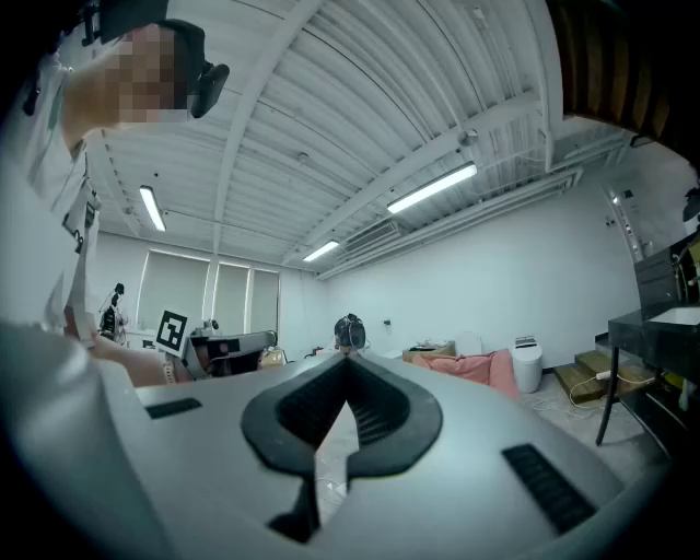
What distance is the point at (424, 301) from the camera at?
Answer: Somewhere near 2.88 metres.
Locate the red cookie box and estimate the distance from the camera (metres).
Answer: The camera can't see the red cookie box from here.
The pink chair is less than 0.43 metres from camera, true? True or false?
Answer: False
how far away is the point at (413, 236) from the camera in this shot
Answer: Around 2.76 metres.
